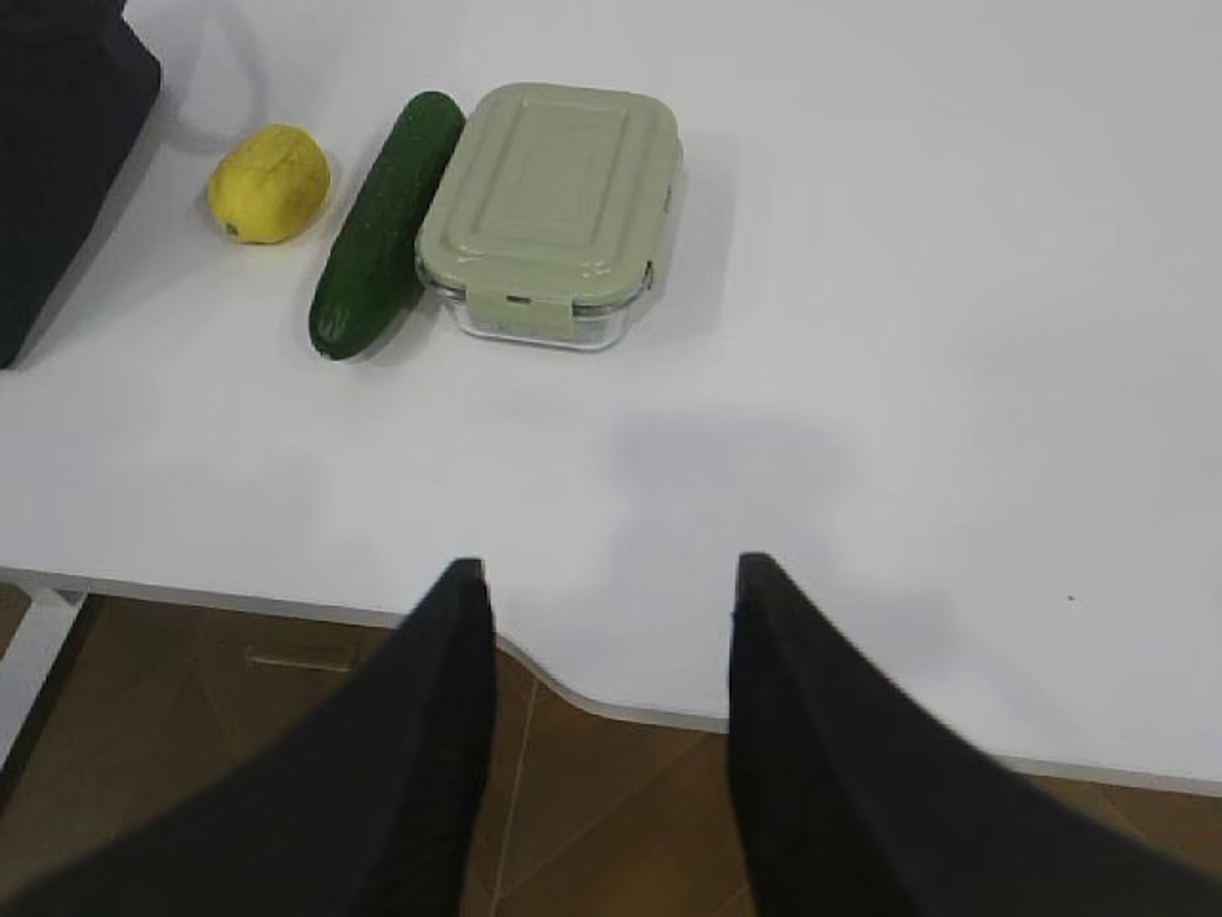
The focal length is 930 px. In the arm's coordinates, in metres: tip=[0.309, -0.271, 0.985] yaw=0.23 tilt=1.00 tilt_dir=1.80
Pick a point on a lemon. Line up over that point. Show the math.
Lemon: at (270, 186)
Where the gripper would land: (602, 873)
Gap right in the image ≈ -0.158 m
Gap up in the image ≈ 0.309 m
Image right, in the arm's axes = (cos(yaw), sin(yaw)) = (cos(0.23), sin(0.23)) = (0.974, 0.228)
Image up, in the arm's axes = (-sin(yaw), cos(yaw)) = (-0.228, 0.974)
Move = gap right × image right + gap up × image up = -0.158 × (0.974, 0.228) + 0.309 × (-0.228, 0.974) = (-0.224, 0.265) m
Goal = tip + move = (0.309, -0.271) + (-0.224, 0.265) = (0.085, -0.006) m
Length of the move = √((-0.224)² + 0.265²) = 0.347 m
Lined up before the move (within 0.02 m)? 0.347 ≥ 0.02, so no
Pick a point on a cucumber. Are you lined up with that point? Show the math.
Cucumber: at (367, 281)
Where the gripper would land: (602, 873)
Gap right in the image ≈ -0.102 m
Gap up in the image ≈ 0.244 m
Image right, in the arm's axes = (cos(yaw), sin(yaw)) = (cos(0.23), sin(0.23)) = (0.974, 0.228)
Image up, in the arm's axes = (-sin(yaw), cos(yaw)) = (-0.228, 0.974)
Move = gap right × image right + gap up × image up = -0.102 × (0.974, 0.228) + 0.244 × (-0.228, 0.974) = (-0.155, 0.214) m
Goal = tip + move = (0.309, -0.271) + (-0.155, 0.214) = (0.154, -0.057) m
Length of the move = √((-0.155)² + 0.214²) = 0.264 m
Lined up (within 0.02 m)? 0.264 ≥ 0.02, so no
